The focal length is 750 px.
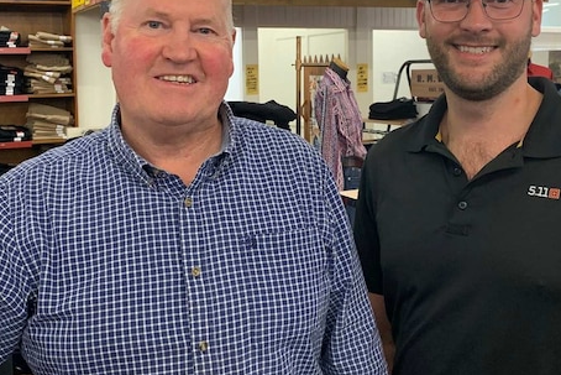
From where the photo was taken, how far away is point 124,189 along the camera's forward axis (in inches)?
55.2

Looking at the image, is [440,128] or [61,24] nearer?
[440,128]

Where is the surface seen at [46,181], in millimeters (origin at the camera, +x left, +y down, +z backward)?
(425, -13, -1398)

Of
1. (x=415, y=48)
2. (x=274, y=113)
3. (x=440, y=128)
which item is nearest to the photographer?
(x=440, y=128)

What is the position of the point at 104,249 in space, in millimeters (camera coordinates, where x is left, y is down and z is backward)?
(307, 106, -1350)

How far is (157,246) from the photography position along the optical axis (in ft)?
4.47

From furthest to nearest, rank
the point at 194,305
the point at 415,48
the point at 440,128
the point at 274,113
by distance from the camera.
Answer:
1. the point at 415,48
2. the point at 274,113
3. the point at 440,128
4. the point at 194,305

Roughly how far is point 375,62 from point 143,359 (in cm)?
916

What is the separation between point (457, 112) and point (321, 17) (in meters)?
6.30

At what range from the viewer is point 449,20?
5.11ft

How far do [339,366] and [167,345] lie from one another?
0.36 metres

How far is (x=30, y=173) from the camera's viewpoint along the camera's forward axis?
141 centimetres

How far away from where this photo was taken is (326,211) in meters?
1.51

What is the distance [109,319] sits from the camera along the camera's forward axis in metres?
1.32

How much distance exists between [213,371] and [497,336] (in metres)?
0.56

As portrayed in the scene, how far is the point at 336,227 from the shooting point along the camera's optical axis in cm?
151

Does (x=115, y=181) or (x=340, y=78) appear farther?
(x=340, y=78)

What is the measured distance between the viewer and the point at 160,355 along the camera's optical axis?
1319 millimetres

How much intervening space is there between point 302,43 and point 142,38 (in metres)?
8.21

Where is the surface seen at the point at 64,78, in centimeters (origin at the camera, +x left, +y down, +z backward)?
(180, -92, -635)

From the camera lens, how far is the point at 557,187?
4.81ft

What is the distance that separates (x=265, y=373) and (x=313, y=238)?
0.88ft

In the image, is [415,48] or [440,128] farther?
[415,48]
